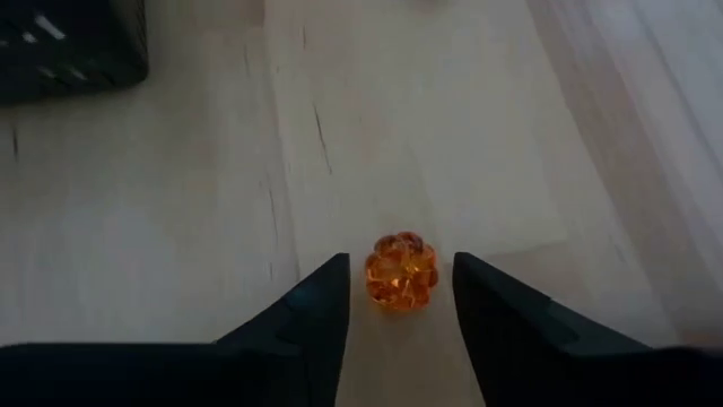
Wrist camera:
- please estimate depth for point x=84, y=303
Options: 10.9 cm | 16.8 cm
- 10.9 cm
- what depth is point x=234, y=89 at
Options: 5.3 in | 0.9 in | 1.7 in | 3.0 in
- 5.3 in
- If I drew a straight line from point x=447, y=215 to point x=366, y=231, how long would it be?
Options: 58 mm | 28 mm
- 28 mm
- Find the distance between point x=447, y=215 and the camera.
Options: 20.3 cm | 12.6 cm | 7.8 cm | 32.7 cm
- 12.6 cm
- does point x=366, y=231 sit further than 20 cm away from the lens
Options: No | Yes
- No
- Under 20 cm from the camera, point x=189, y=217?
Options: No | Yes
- Yes
